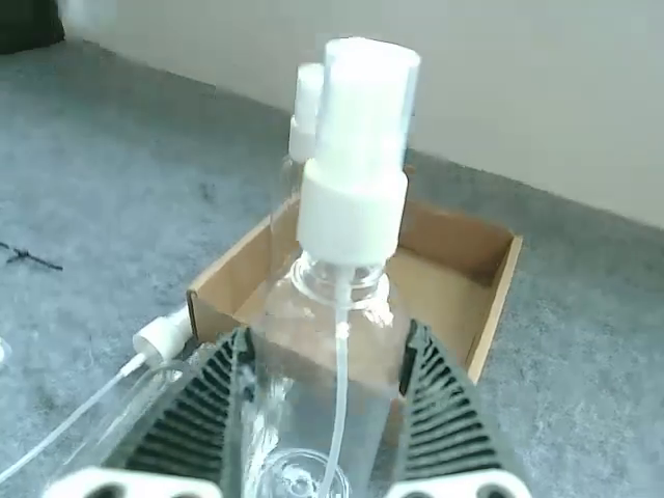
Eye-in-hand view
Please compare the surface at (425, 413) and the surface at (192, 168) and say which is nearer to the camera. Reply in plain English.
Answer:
Between the surface at (425, 413) and the surface at (192, 168), the one more in the foreground is the surface at (425, 413).
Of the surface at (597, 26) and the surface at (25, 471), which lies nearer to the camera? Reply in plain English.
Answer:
Out of the surface at (597, 26) and the surface at (25, 471), closest to the camera is the surface at (25, 471).
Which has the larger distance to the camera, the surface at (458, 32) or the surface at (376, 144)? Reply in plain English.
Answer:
For the surface at (458, 32) versus the surface at (376, 144), the deeper object is the surface at (458, 32).
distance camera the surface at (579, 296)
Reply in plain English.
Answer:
Relative to the camera, the surface at (579, 296) sits at a depth of 33.6 centimeters.
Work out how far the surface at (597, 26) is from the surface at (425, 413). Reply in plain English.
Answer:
Going straight from the surface at (597, 26) to the surface at (425, 413) covers 38.5 centimeters.
